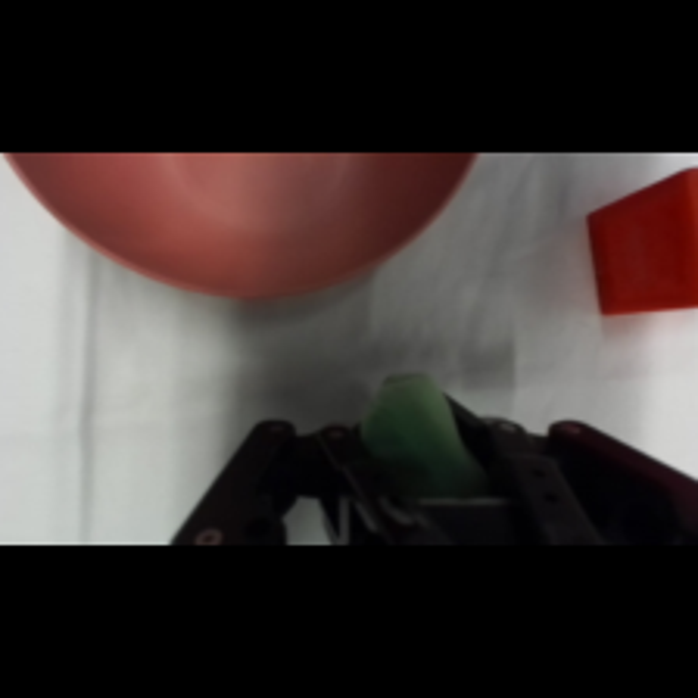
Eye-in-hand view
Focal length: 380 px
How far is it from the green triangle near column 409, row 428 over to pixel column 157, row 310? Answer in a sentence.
I'd say 13.5 cm.
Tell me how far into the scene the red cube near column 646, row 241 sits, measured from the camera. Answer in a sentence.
It's roughly 16.7 cm from the lens.
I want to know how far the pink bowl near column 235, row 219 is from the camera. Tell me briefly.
Around 18.0 cm.
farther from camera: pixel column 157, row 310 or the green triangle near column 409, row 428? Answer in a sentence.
Pixel column 157, row 310 lies farther out.
